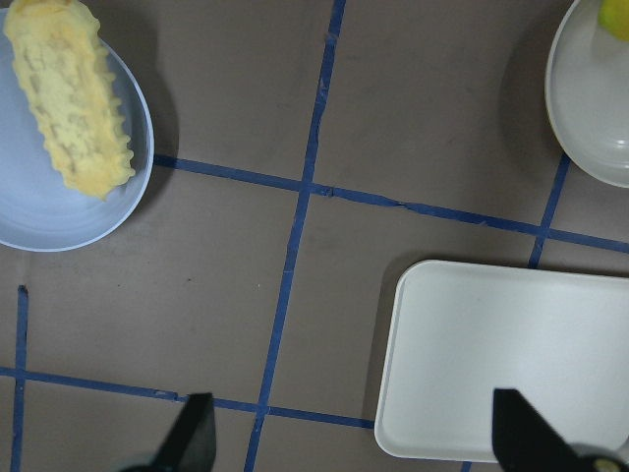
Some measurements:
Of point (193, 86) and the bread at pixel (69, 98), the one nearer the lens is the bread at pixel (69, 98).
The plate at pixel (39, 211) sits 41.7 cm from the camera.
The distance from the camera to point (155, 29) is 38.9 cm.
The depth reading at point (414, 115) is 41.5 cm.
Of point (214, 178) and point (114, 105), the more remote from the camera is point (214, 178).
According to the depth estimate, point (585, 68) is 40.4 cm from the camera.
